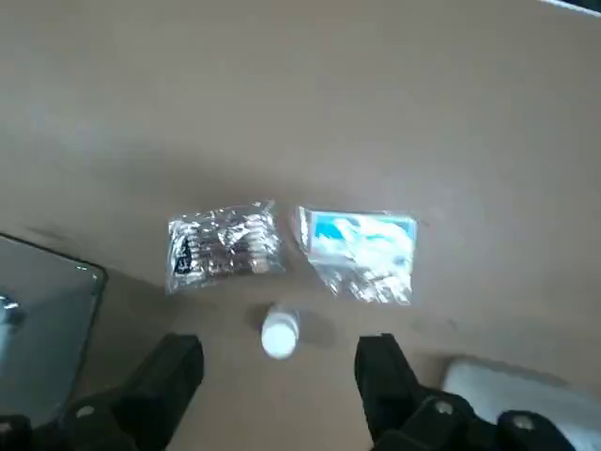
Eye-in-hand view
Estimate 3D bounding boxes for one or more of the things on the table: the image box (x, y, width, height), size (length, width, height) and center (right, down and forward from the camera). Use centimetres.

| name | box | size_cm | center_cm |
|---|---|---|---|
| white plastic object | [261, 306, 39, 54] | [3.4, 3.0, 5.8] | [-1.8, 9.5, 33.8] |

